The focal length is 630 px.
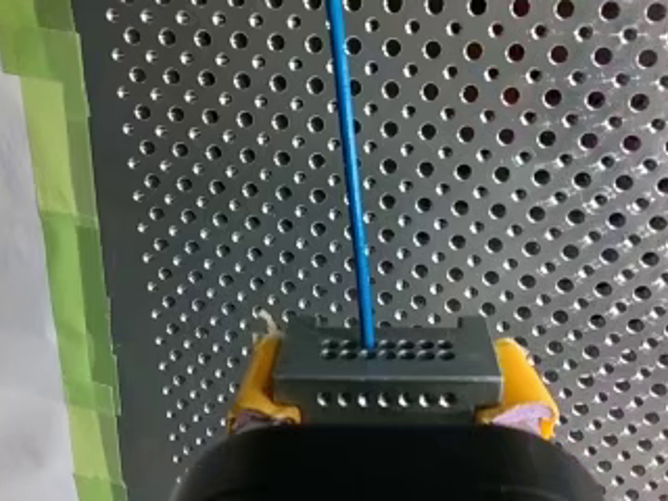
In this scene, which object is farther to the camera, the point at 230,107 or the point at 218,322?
the point at 218,322

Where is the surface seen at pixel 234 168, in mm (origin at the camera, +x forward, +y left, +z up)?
(366, 56, 47)

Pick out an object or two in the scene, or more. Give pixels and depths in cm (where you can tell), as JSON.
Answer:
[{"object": "grey connector", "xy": [389, 362], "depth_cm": 11.4}, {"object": "blue cable", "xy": [351, 157]}]

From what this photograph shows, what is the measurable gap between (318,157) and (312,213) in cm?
3.2

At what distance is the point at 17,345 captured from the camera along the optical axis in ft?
1.532

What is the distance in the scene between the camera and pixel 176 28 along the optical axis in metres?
0.340

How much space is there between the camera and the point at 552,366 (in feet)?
1.186

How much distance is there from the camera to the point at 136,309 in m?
0.422

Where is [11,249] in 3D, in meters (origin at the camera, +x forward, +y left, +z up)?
(0.432, 0.212, 0.000)

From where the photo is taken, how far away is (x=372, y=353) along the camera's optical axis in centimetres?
11.7

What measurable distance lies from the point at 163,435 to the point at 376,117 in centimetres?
28.2

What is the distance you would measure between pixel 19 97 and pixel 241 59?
14.0cm

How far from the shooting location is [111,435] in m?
0.475

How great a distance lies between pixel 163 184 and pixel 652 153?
0.268m

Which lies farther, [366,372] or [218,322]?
[218,322]

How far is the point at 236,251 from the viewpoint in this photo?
0.385 metres

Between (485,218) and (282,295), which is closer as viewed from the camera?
(485,218)

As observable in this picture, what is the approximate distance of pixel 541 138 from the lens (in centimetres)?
31.7
